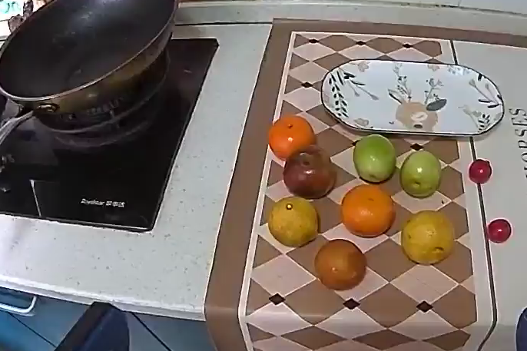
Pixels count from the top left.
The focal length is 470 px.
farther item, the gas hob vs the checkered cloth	the gas hob
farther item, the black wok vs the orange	the black wok
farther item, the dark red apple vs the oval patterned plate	the oval patterned plate
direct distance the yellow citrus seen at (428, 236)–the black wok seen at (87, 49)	62.4 centimetres
